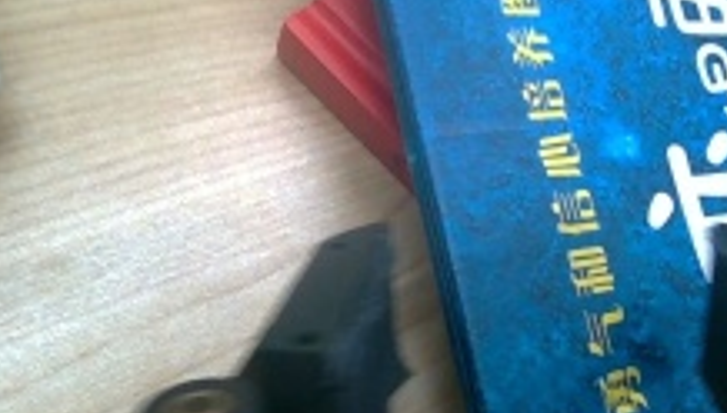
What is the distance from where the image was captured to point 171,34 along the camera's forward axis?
134mm

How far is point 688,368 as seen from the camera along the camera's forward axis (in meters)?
0.098

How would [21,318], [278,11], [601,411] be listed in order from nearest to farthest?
[601,411]
[21,318]
[278,11]

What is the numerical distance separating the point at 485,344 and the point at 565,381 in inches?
0.49

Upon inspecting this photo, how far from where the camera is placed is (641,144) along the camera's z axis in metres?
0.110

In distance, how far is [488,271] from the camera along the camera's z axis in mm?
95

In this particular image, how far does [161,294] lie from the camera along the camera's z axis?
119 millimetres

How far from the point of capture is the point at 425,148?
99mm

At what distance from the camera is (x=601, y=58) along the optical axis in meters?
0.113

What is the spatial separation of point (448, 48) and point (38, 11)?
0.069 metres

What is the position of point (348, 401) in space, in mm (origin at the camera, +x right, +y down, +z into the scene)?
(-1, 20, 73)

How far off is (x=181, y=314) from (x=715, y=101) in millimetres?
95

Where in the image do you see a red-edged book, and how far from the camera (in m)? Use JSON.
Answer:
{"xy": [341, 58], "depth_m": 0.129}

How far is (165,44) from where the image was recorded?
133 millimetres

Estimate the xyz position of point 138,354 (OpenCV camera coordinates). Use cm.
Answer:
(-3.3, 2.3, 11.5)

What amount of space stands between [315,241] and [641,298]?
56 mm

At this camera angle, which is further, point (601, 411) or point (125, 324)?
point (125, 324)
